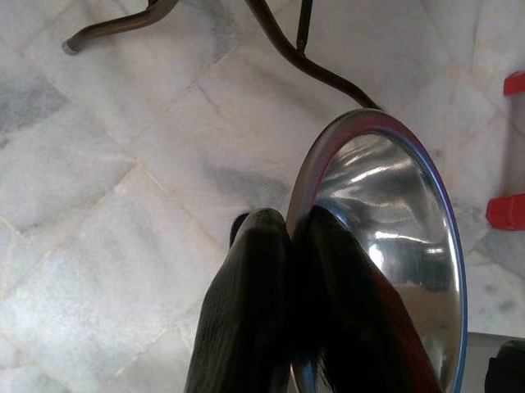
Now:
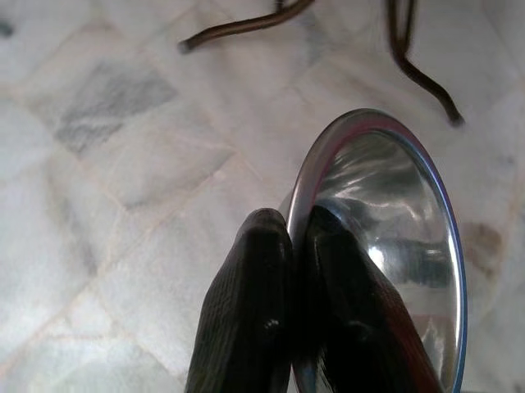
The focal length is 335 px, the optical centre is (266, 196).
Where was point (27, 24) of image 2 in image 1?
out of view
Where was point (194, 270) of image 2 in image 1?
[98, 291]
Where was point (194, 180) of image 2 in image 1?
[91, 197]
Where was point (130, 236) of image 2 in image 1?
[26, 262]
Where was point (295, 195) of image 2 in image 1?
moved
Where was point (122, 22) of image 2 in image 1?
out of view
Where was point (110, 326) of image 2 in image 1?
[12, 356]
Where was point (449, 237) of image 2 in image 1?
moved
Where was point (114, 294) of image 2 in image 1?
[14, 323]
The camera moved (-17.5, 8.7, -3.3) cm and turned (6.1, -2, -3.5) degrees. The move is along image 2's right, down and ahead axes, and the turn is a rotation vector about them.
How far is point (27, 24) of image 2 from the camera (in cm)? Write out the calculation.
In image 1: out of view, so can't triangulate
Estimated depth ≈ 78.9 cm
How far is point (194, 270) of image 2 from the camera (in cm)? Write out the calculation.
In image 1: (98, 291)
Lens distortion: small
With the camera's turn undone = (98, 291) rotated by (-6.1, 2, 3.5) degrees = (100, 318)
Disparity in x = 100 - 194 = -94 px
Pixels from centre = 100 - 266 = -166 px
Depth = (focal length × move right - pixels from centre × move ahead) / disparity = (335 × (-17.5) - (-166) × (-3.3)) / (-94) = (-5862.5 - 547.8) / (-94) = -6410.3 / (-94) = 68.2 cm
